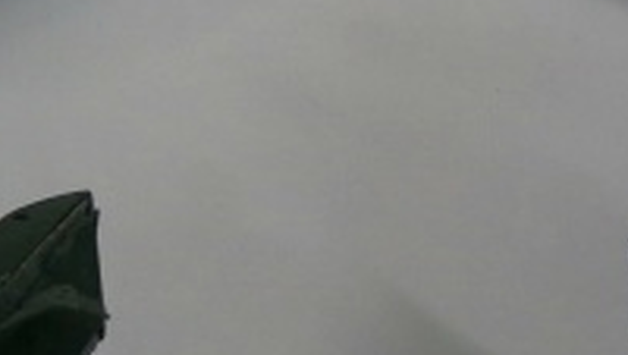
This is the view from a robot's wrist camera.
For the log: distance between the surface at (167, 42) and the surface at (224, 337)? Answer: 9.0 cm
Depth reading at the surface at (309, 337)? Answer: 14.7 cm
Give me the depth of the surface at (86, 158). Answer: 17.7 cm
